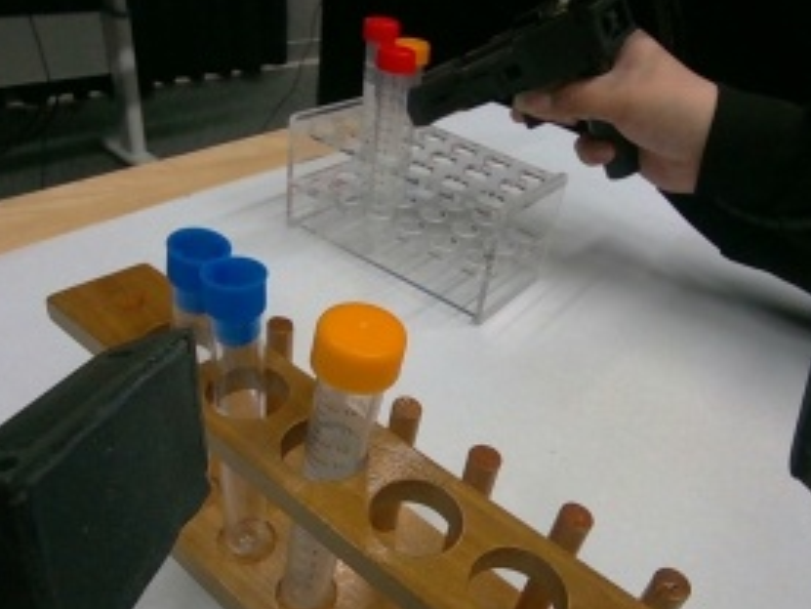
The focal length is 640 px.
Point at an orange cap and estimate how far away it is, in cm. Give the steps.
Position in the image: (358, 332)
Edge pixels: (314, 336), (402, 358)
Span in the image = √((402 − 314)² + (358 − 336)²) = 91 px
Real span ≈ 2.0 cm
Distance = focal length × real span ÷ span in the image = 640 × 2.0 ÷ 91 = 14.1 cm
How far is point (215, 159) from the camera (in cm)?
53.6
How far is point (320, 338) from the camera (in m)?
0.14
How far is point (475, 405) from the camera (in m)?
0.32
